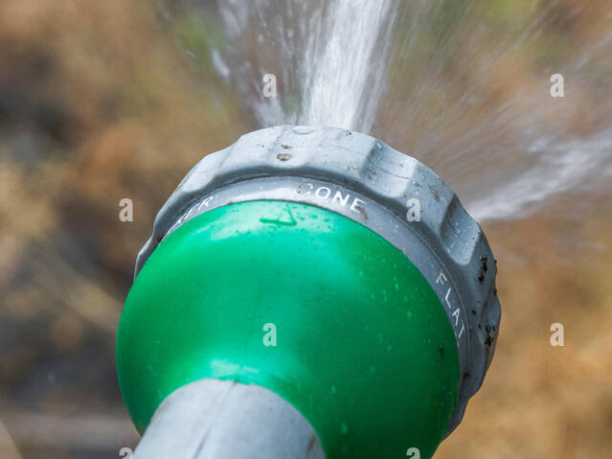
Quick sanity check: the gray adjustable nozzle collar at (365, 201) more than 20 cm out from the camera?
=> yep
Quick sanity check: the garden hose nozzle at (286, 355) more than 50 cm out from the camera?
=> nope
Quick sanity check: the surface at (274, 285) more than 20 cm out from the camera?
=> yep
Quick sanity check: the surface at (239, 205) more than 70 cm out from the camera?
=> nope
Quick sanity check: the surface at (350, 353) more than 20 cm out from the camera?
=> yep
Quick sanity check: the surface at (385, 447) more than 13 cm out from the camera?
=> yep
